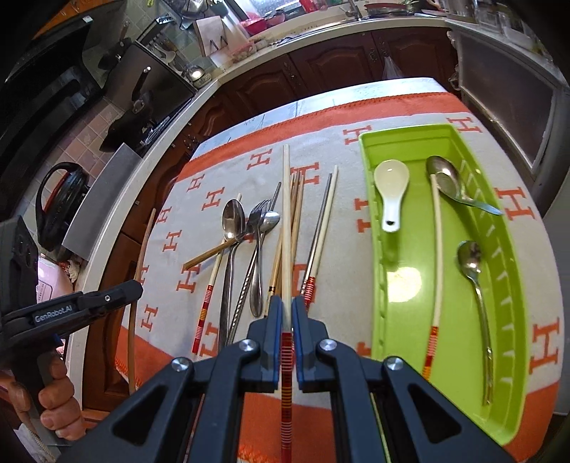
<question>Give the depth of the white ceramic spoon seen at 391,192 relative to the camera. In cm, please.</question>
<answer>~19.5 cm.</answer>
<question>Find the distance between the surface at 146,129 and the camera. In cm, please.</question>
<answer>~69.6 cm.</answer>
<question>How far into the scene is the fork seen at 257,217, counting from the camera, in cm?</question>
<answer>~26.4 cm.</answer>
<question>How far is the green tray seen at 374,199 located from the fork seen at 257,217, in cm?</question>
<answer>~14.3 cm.</answer>
